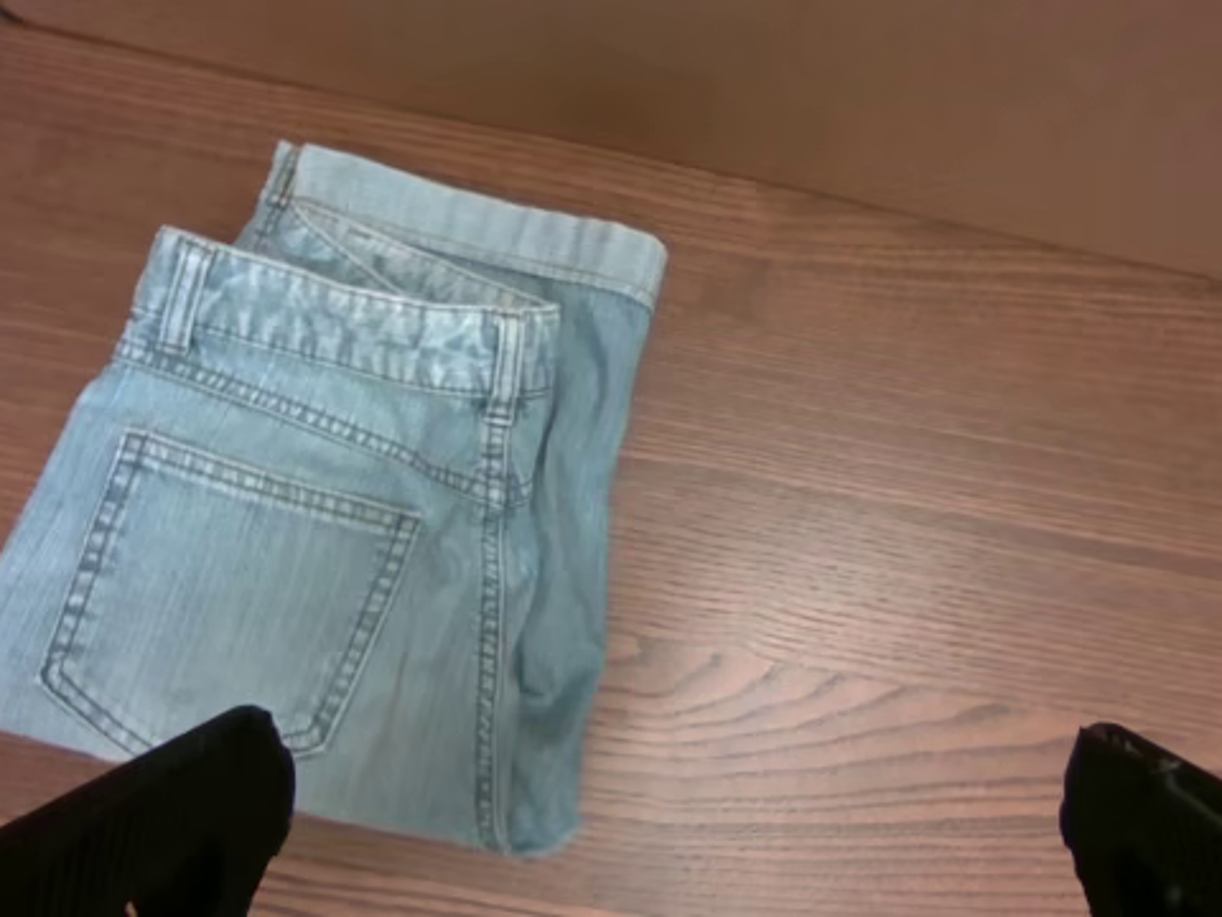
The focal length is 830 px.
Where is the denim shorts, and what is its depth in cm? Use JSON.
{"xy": [309, 538], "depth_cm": 36.1}
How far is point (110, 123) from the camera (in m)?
0.43
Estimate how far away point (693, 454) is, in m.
0.42
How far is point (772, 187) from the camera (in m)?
0.46
